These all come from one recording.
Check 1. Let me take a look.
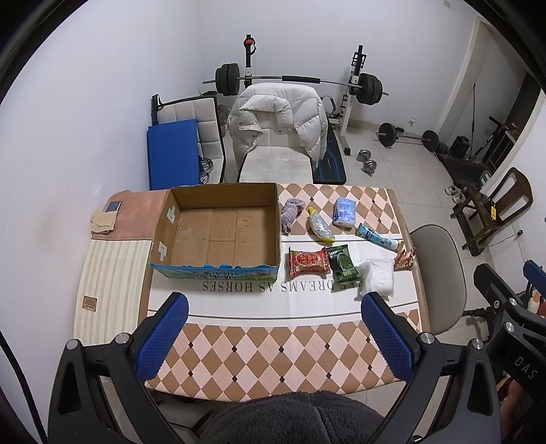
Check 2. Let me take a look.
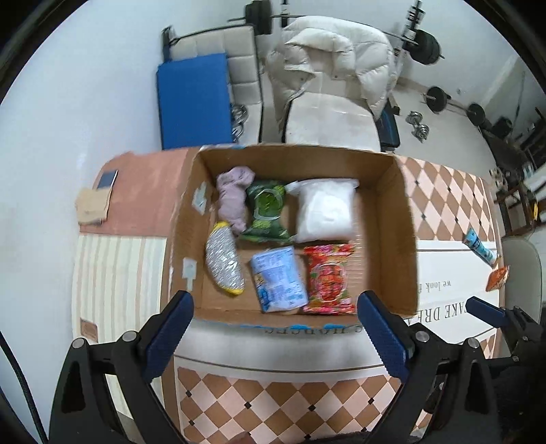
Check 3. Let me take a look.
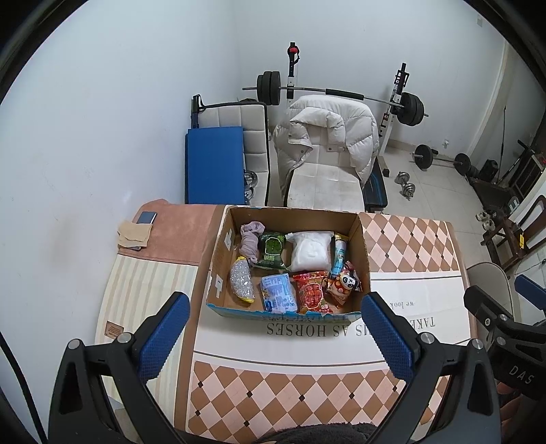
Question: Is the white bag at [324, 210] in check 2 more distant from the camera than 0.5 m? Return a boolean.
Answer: false

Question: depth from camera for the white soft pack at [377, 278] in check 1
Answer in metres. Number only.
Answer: 0.503

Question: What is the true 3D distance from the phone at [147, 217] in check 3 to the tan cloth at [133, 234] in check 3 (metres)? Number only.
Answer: 0.084

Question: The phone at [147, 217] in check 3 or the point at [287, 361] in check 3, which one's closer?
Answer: point at [287, 361] in check 3

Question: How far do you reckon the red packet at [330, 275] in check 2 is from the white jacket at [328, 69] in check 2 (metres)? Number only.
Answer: 0.938

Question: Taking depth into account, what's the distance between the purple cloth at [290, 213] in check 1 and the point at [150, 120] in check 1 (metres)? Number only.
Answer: 1.020

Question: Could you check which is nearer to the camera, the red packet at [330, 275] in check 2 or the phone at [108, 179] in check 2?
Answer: red packet

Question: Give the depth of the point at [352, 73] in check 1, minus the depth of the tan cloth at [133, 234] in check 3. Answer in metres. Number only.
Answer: 0.840

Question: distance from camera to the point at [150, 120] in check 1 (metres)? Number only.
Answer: 0.935

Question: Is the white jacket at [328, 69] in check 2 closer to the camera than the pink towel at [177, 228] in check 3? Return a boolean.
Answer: false

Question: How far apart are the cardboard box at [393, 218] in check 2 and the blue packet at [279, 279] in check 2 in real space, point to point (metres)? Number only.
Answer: 0.209

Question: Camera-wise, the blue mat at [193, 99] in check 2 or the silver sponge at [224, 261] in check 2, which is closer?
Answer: silver sponge

